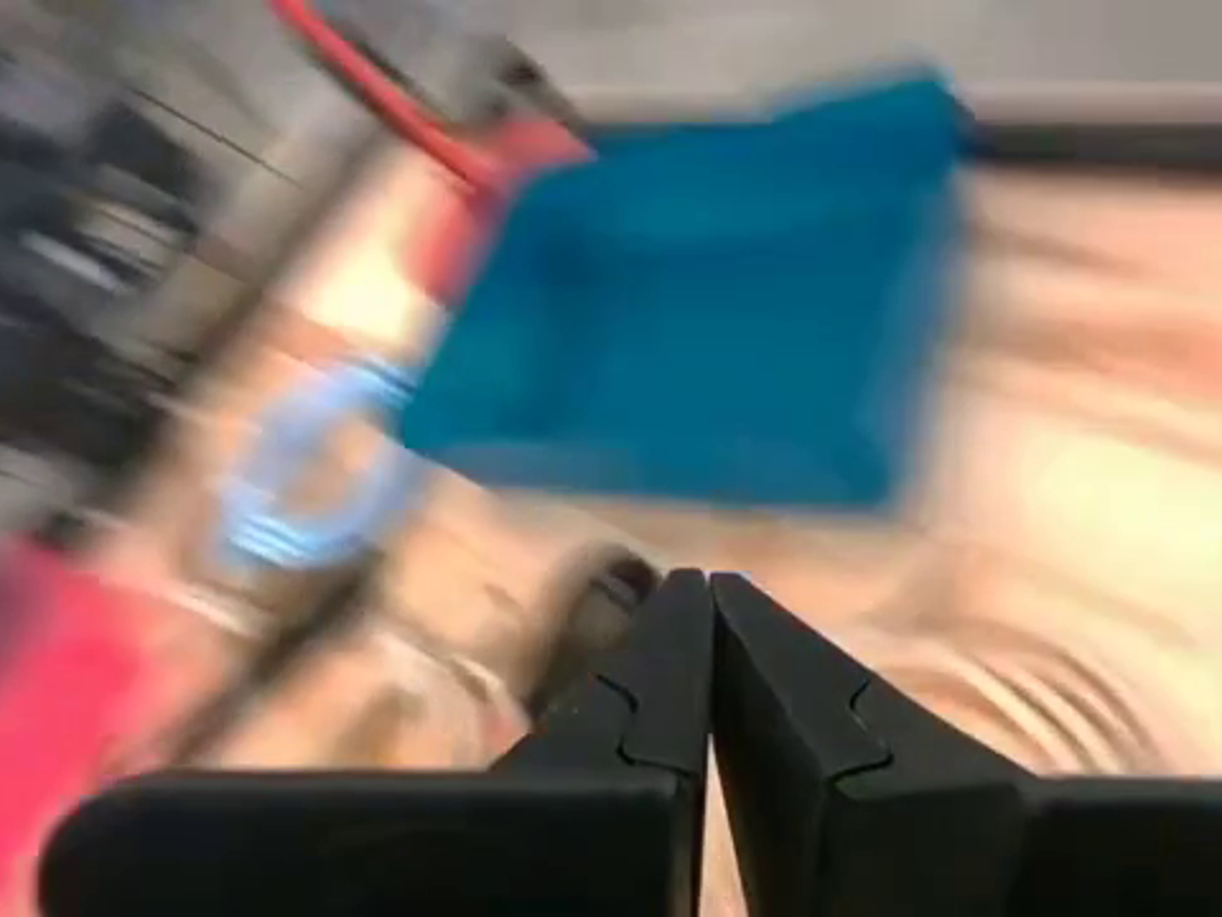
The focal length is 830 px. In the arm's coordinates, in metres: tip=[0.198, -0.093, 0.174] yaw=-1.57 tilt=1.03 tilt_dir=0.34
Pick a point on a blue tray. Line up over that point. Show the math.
Blue tray: at (683, 357)
Going straight down, the gripper lands at: (976, 832)
Gap right in the picture ≈ -0.093 m
Gap up in the picture ≈ 0.230 m
Picture right, in the arm's axes = (cos(yaw), sin(yaw)) = (cos(-1.57), sin(-1.57)) = (0.001, -1.000)
Picture up, in the arm's axes = (-sin(yaw), cos(yaw)) = (1.000, 0.001)
Move = gap right * picture right + gap up * picture up = -0.093 * (0.001, -1.000) + 0.230 * (1.000, 0.001) = (0.230, 0.093) m
Target = tip + move = (0.198, -0.093) + (0.230, 0.093) = (0.428, 0.000) m
Distance to move = sqrt(0.230^2 + 0.093^2) = 0.248 m
Lined up before moving (within 0.02 m)? 0.248 >= 0.02, so no
